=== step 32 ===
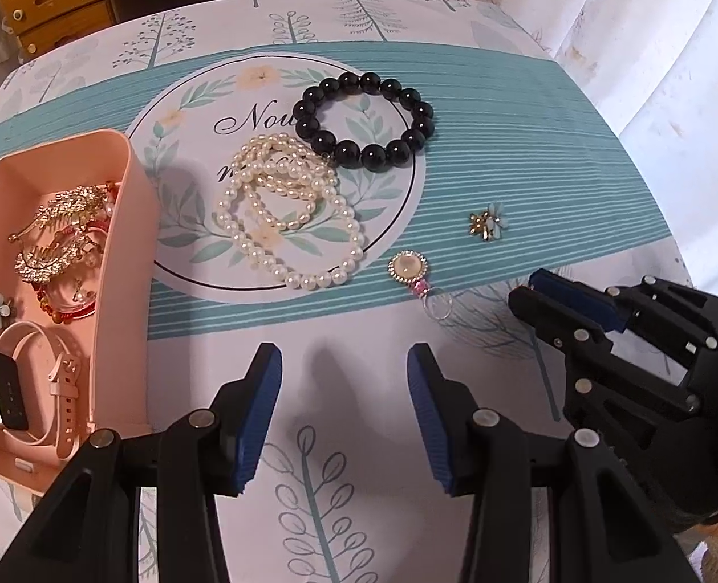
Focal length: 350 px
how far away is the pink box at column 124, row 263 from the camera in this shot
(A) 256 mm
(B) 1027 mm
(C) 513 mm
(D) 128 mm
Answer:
D
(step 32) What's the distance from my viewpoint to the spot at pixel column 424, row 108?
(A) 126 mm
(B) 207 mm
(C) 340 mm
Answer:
B
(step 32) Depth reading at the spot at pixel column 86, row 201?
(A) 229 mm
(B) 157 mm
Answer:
B
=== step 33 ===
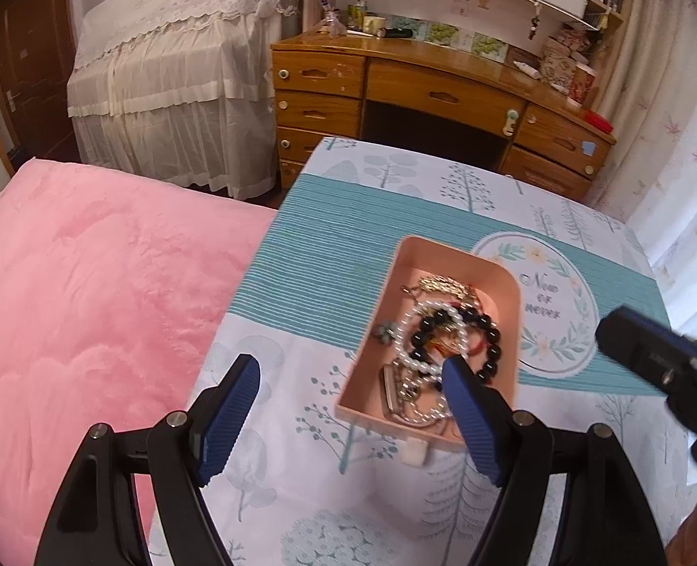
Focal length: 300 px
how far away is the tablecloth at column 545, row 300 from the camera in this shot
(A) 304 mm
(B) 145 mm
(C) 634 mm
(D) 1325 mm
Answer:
A
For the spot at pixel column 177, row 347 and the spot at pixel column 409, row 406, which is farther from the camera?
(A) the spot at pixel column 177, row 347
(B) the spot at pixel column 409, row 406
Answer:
A
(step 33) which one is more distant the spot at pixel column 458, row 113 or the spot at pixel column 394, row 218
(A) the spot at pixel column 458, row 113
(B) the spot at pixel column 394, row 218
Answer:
A
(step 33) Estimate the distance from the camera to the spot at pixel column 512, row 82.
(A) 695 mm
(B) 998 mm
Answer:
A
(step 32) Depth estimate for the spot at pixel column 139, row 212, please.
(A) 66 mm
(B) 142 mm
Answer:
B
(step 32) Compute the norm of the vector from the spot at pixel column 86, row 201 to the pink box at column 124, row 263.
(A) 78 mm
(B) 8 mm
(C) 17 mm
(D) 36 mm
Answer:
A
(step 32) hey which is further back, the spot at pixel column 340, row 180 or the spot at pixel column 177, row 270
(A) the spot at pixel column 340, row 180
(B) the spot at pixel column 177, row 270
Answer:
A
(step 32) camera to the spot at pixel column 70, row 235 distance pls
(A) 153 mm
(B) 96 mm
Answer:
A
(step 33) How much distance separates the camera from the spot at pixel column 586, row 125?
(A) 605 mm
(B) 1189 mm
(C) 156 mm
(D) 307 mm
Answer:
A
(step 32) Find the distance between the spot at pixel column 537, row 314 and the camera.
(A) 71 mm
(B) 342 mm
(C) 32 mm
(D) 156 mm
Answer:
D
